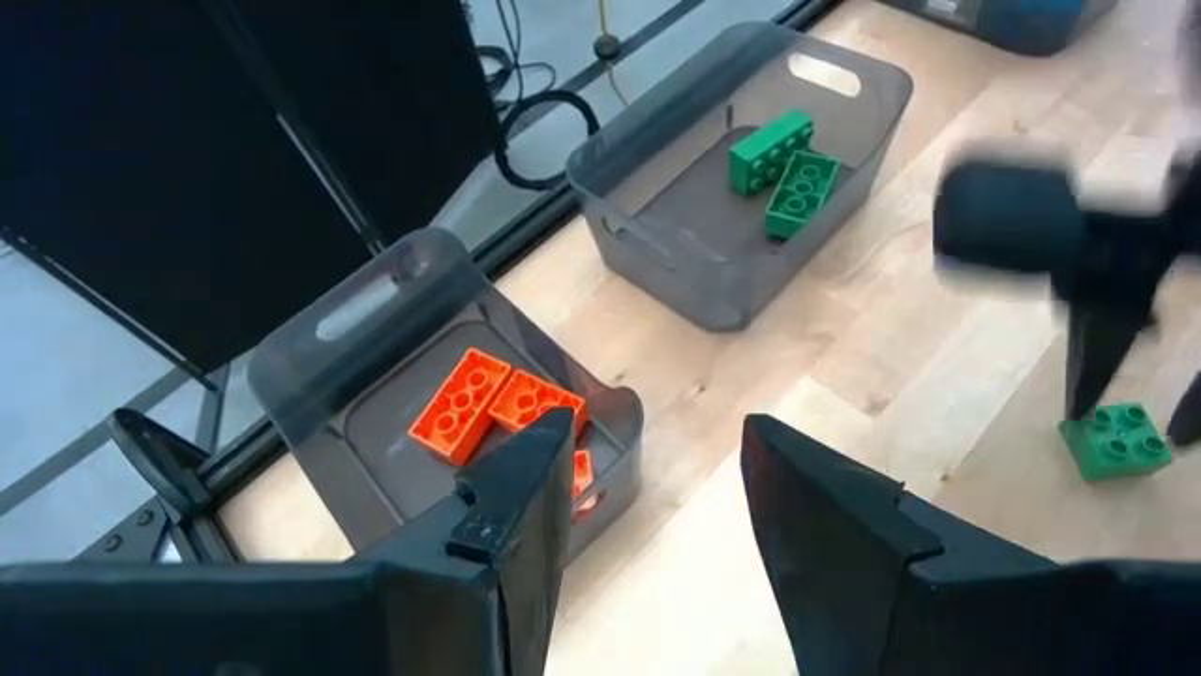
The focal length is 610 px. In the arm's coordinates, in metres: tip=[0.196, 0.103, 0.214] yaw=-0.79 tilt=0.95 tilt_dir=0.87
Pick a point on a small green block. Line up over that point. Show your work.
Small green block: pixel (1115, 442)
Spot straight below the gripper: (686, 642)
Error right in the image ~ 0.216 m
Error up in the image ~ 0.080 m
Image right, in the arm's axes = (cos(yaw), sin(yaw)) = (cos(-0.79), sin(-0.79)) = (0.704, -0.710)
Image up, in the arm's axes = (-sin(yaw), cos(yaw)) = (0.710, 0.704)
Move = error right * image right + error up * image up = 0.216 * (0.704, -0.710) + 0.080 * (0.710, 0.704) = (0.209, -0.097) m
New position = tip + move = (0.196, 0.103) + (0.209, -0.097) = (0.405, 0.006) m
Length of the move = sqrt(0.209**2 + (-0.097)**2) = 0.230 m
Lined up already (within 0.02 m)? 0.230 >= 0.02, so no
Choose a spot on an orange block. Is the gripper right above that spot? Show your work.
Orange block: pixel (453, 423)
Spot straight below the gripper: (686, 642)
Error right in the image ~ -0.124 m
Error up in the image ~ 0.114 m
Image right, in the arm's axes = (cos(yaw), sin(yaw)) = (cos(-0.79), sin(-0.79)) = (0.704, -0.710)
Image up, in the arm's axes = (-sin(yaw), cos(yaw)) = (0.710, 0.704)
Move = error right * image right + error up * image up = -0.124 * (0.704, -0.710) + 0.114 * (0.710, 0.704) = (-0.006, 0.168) m
New position = tip + move = (0.196, 0.103) + (-0.006, 0.168) = (0.190, 0.271) m
Length of the move = sqrt((-0.006)**2 + 0.168**2) = 0.168 m
Lined up (within 0.02 m)? 0.168 >= 0.02, so no
